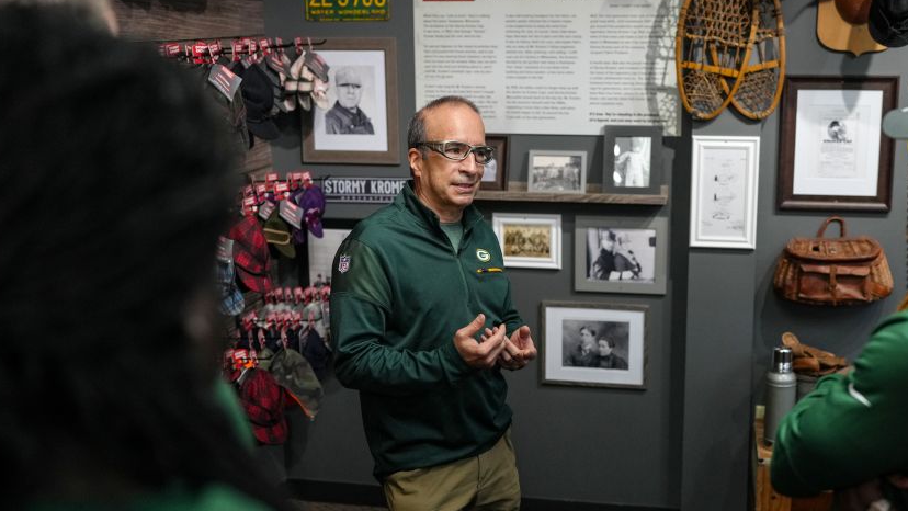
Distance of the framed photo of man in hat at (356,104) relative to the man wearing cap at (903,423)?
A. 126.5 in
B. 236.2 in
A. 126.5 in
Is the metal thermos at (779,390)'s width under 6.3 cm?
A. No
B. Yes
A. No
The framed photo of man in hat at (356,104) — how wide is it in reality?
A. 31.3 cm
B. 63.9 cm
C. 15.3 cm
A. 31.3 cm
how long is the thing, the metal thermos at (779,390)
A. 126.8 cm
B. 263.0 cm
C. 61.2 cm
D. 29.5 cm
D. 29.5 cm
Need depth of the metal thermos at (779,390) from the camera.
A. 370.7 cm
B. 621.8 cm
A. 370.7 cm
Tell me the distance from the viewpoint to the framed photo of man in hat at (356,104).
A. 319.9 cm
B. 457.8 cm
B. 457.8 cm
